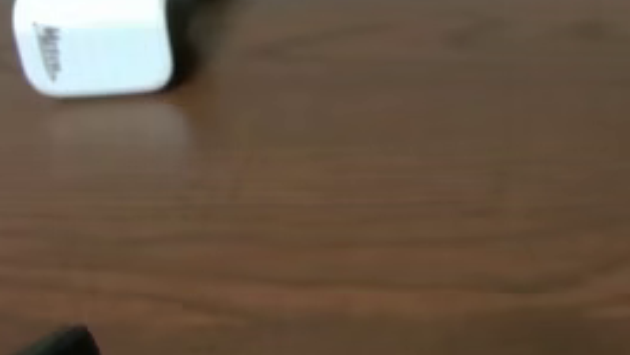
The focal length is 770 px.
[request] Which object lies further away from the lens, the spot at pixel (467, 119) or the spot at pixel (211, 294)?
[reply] the spot at pixel (467, 119)
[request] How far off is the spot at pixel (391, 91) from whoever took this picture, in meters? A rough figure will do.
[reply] 0.47 metres
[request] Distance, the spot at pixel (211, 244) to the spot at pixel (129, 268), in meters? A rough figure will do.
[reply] 0.04 metres
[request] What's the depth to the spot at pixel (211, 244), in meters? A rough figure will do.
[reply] 0.38 metres
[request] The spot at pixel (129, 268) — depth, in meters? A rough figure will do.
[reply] 0.38 metres
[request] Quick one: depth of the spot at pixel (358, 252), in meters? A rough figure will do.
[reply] 0.36 metres
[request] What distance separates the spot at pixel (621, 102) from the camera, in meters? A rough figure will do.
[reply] 0.43 metres
